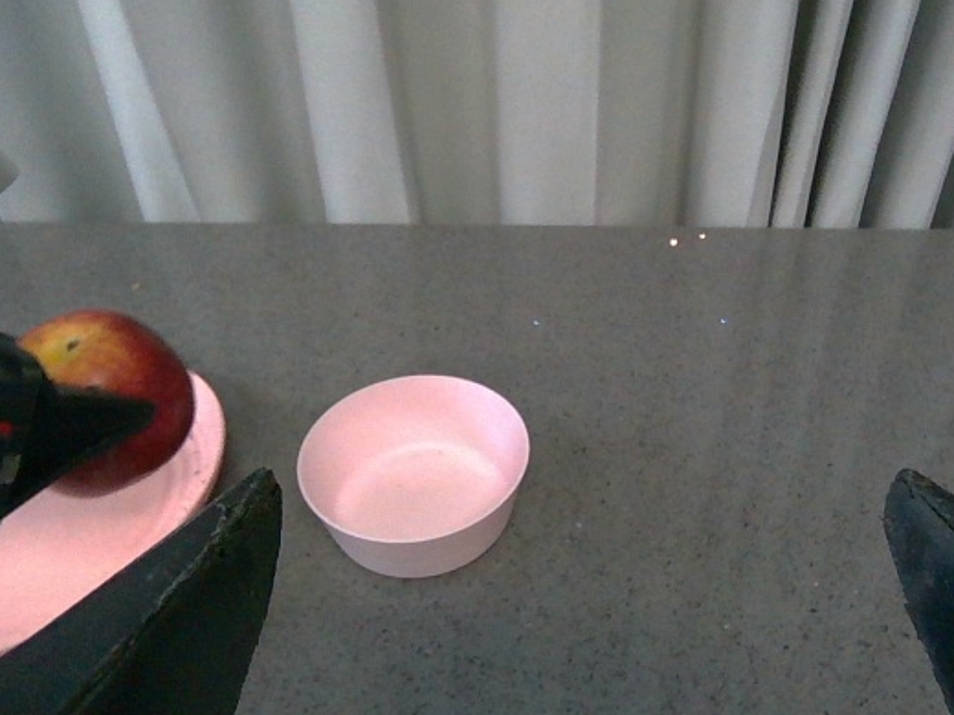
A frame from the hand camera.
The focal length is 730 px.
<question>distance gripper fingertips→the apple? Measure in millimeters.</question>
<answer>About 274 mm</answer>
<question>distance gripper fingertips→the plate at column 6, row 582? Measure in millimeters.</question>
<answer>About 393 mm</answer>
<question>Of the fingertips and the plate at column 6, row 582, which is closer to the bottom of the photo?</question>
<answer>The plate at column 6, row 582</answer>
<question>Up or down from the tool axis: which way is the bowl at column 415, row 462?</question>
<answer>Down</answer>
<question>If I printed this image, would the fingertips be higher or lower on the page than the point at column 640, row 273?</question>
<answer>Lower</answer>
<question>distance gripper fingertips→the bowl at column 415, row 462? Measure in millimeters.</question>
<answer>About 350 mm</answer>
